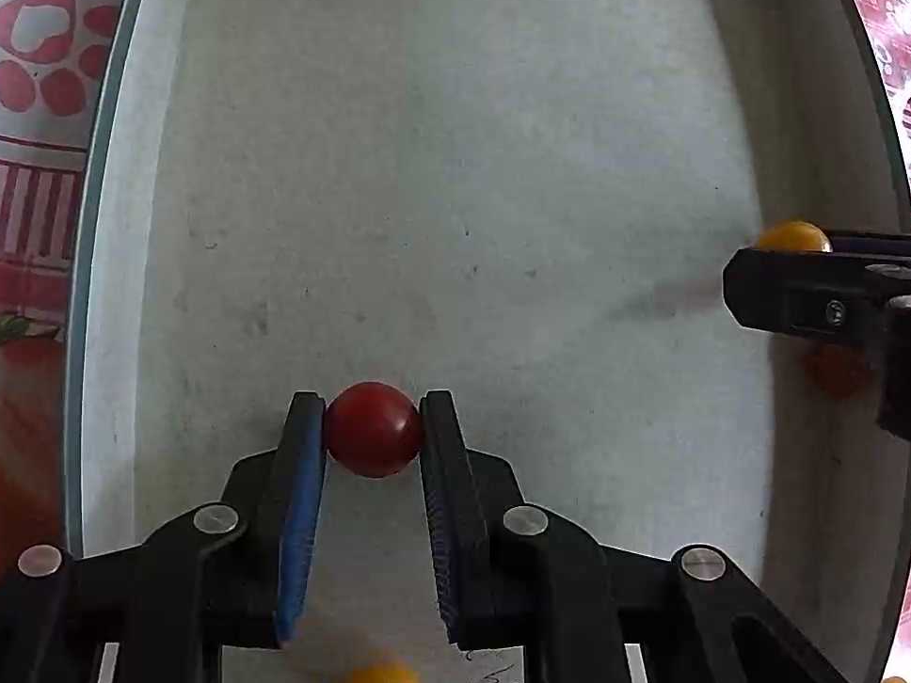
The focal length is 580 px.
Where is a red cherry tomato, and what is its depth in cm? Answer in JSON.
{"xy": [375, 434], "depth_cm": 11.4}
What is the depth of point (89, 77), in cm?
14.9
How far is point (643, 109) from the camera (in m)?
0.149
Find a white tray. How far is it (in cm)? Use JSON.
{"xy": [449, 111], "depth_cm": 14.7}
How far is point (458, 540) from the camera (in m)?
0.078
